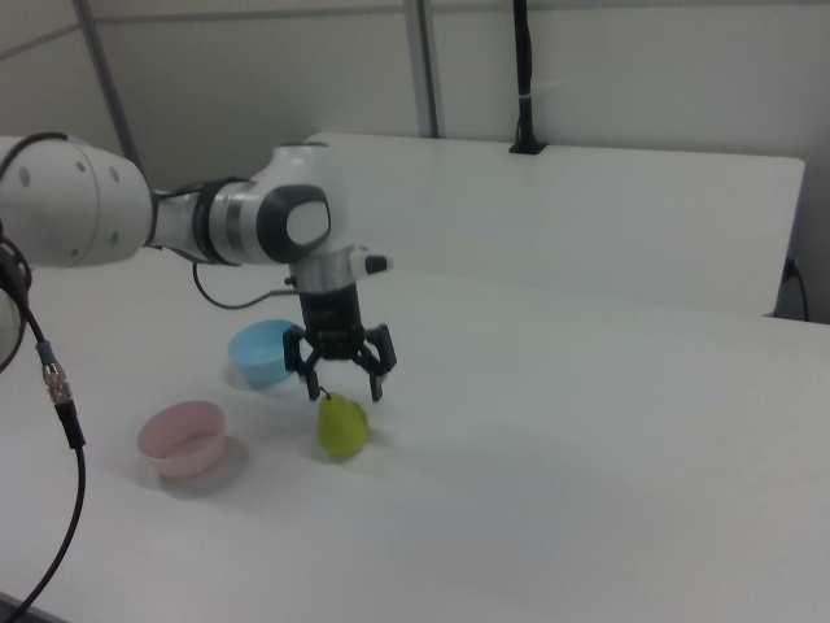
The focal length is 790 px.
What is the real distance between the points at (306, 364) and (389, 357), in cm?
11.3
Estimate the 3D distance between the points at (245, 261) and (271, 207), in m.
0.08
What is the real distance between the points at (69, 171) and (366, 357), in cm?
47.6
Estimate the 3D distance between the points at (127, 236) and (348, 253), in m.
0.33
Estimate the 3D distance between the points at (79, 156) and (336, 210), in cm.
34.4
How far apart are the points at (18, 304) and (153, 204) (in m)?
0.31
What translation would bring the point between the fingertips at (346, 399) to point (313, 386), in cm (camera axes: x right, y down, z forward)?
-4.6, -1.7, 0.3
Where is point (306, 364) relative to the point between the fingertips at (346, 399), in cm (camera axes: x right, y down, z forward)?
-5.2, -4.8, -1.7
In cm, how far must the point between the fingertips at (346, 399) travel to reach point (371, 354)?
7.5
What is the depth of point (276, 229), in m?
0.86
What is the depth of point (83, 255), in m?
0.67
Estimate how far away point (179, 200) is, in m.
0.90
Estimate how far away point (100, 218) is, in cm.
65.8
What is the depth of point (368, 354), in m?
1.03
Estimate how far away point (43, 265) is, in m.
0.66
